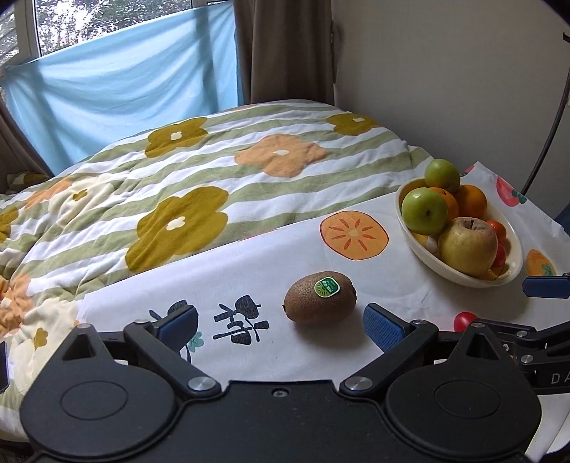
Operator: Which is more close to camera, point [226, 327] or point [387, 161]?
Robot: point [226, 327]
Operator: Which is more close to camera, point [252, 293] or point [457, 53]?
Robot: point [252, 293]
Operator: Which is more close to camera, point [101, 208] or point [379, 377]?
Robot: point [379, 377]
Operator: So is point [302, 114] further from the camera than 1.9 meters, would you say? (yes/no)
Robot: No
Operator: How far is it from point [387, 161] over to point [226, 327]? (in m) Just the number.
Robot: 0.741
